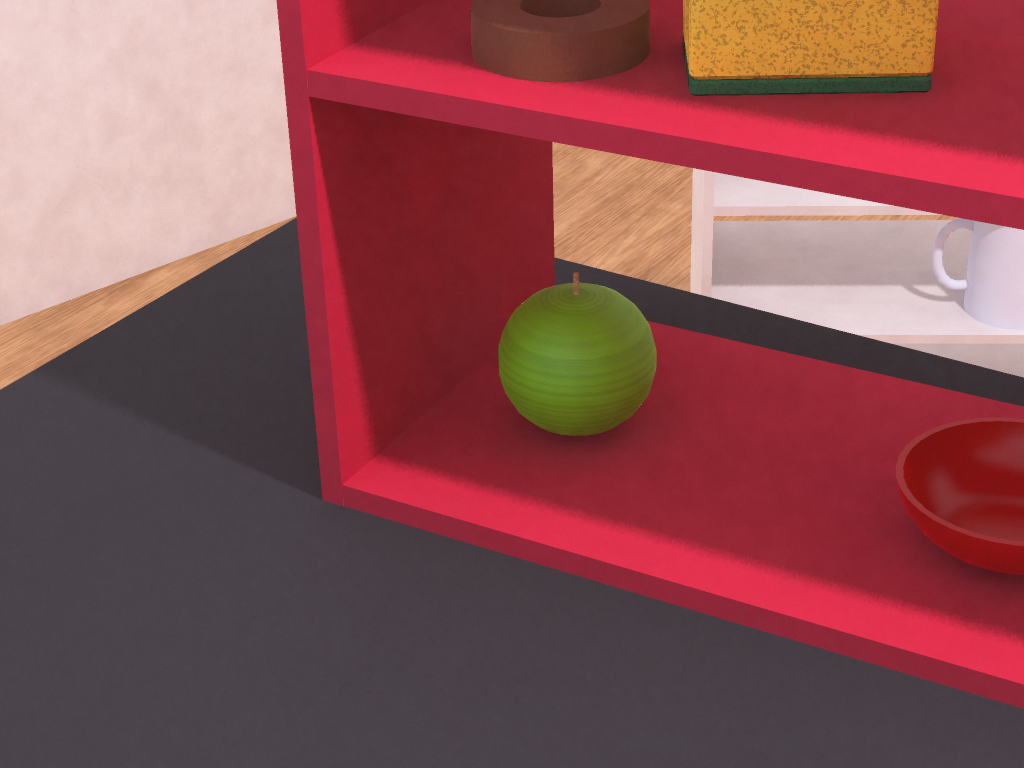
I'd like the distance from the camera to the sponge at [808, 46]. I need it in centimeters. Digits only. 69
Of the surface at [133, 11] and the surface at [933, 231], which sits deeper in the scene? surface at [133, 11]
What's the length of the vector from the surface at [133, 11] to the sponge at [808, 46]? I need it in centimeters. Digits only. 224
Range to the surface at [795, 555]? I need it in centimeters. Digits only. 78
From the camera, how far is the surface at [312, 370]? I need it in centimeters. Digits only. 81
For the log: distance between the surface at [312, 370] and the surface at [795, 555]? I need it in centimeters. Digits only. 22
